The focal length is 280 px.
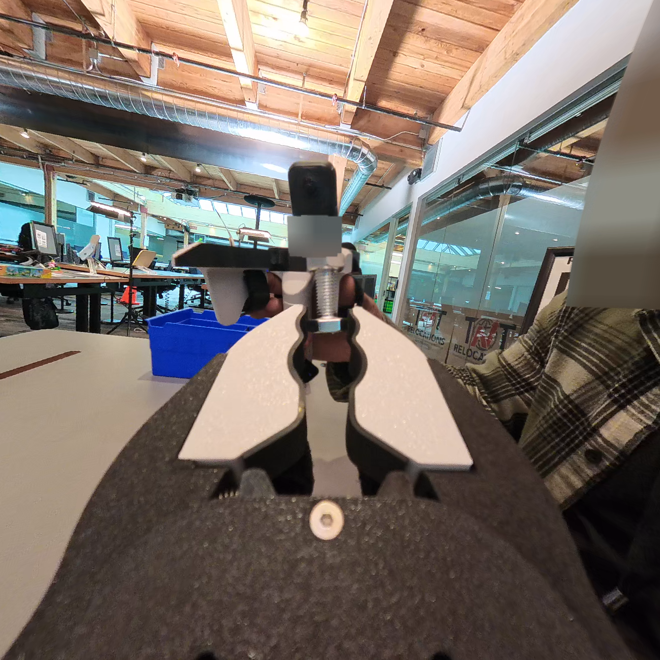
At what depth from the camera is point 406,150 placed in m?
3.902

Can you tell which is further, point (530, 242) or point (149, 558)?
point (530, 242)

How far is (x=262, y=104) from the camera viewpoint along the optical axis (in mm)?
3690

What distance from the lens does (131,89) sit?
3.161 m

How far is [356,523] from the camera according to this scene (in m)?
0.049

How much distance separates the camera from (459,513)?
0.051 meters

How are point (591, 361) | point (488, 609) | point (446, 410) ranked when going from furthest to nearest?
point (591, 361) > point (446, 410) > point (488, 609)

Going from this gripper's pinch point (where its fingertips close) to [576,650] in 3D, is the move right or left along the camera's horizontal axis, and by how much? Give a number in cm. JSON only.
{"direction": "right", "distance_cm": 3.4}

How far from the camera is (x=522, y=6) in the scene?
7.344 feet

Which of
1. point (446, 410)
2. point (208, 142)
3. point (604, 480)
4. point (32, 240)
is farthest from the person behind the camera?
point (208, 142)

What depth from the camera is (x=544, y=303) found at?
71.5 cm

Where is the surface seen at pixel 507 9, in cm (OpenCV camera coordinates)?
(147.0, -265.7, 229.3)

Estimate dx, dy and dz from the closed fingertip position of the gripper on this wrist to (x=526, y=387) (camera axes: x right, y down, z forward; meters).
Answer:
(0.249, 0.083, 0.207)

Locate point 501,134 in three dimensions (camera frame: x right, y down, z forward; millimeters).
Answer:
(1515, -1732, 2454)

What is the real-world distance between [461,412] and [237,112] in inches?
172.38

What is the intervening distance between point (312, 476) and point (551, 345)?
1.024 ft

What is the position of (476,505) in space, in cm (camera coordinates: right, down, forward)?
(3.0, 3.5, 5.6)

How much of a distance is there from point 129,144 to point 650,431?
17.492 feet

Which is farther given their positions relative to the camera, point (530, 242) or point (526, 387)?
point (530, 242)

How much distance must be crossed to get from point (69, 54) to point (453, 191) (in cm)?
494.9

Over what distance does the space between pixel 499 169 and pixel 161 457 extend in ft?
13.174

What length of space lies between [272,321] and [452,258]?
4036mm

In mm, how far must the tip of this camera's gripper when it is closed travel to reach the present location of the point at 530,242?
3465

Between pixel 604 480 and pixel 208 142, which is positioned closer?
pixel 604 480

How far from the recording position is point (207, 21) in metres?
2.845

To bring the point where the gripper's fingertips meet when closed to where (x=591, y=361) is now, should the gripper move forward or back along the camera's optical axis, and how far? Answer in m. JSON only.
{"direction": "forward", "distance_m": 0.129}

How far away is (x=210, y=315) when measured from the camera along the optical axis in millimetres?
677
